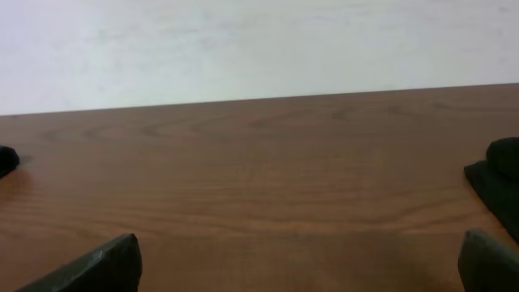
| the black garment @ <512, 186> horizontal side vs hand | Right |
| fingertip plane to the black garment @ <512, 186> | 0.213m |
